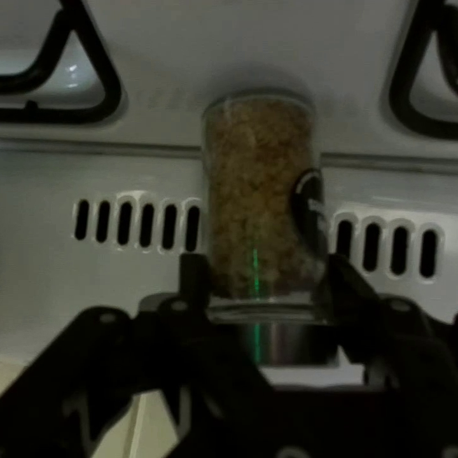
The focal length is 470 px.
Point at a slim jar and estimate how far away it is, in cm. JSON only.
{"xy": [265, 189], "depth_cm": 15.7}
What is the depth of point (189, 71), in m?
0.170
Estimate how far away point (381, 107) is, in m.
0.170
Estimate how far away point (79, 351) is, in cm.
10.4
